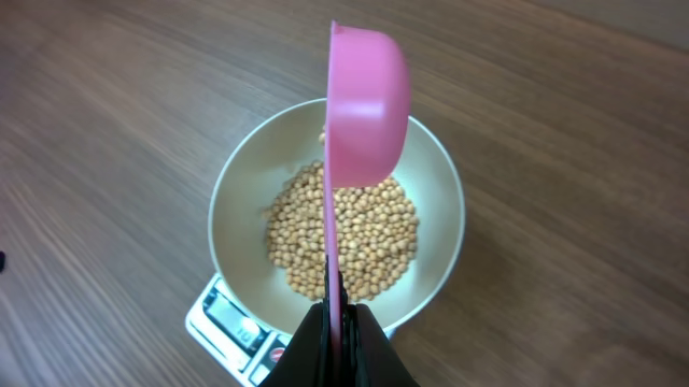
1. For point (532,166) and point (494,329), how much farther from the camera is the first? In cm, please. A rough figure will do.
4 centimetres
